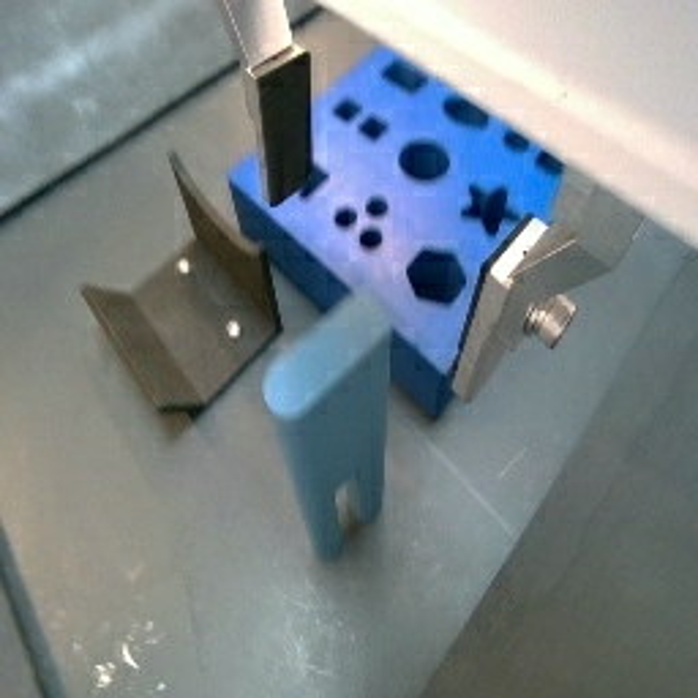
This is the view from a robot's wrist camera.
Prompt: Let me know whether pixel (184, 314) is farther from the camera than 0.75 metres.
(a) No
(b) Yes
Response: (a)

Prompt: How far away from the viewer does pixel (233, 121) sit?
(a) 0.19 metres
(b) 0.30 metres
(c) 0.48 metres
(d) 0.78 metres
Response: (c)

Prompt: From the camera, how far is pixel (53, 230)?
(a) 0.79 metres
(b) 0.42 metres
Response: (b)

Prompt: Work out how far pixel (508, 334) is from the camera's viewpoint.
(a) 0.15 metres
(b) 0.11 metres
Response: (b)

